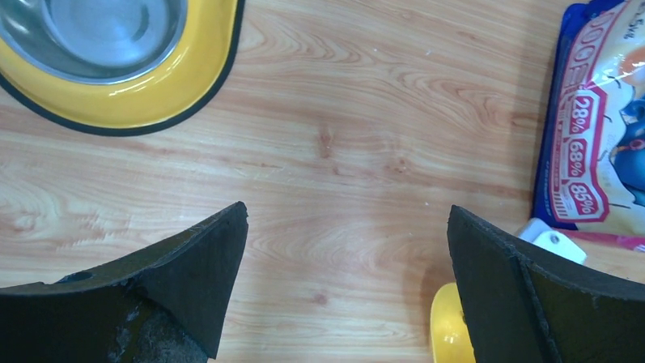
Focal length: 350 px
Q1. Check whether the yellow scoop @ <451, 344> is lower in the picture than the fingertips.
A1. Yes.

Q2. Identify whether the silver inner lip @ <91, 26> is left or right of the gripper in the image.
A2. Left.

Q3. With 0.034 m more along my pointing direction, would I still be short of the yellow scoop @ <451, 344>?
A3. No.

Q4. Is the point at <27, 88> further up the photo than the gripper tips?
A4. Yes.

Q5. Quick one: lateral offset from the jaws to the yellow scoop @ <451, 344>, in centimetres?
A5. Right: 12 cm.

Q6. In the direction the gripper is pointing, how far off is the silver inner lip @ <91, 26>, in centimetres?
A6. Approx. 21 cm.

